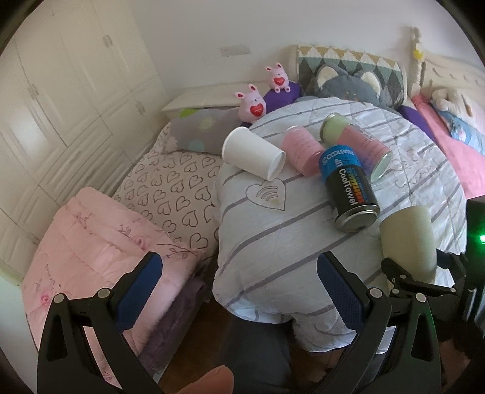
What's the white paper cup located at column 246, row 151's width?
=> Approximately 2.3 in
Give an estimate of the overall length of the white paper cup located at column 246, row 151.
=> Approximately 4.1 in
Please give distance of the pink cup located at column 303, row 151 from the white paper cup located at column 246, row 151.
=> Approximately 3.5 in
